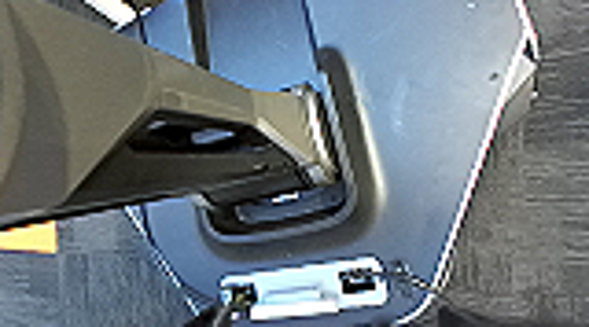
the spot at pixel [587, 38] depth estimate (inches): 22.6
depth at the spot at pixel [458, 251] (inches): 25.6
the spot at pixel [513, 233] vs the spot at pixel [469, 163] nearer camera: spot at pixel [469, 163]
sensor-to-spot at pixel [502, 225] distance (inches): 24.6
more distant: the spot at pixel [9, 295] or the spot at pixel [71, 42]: spot at pixel [9, 295]
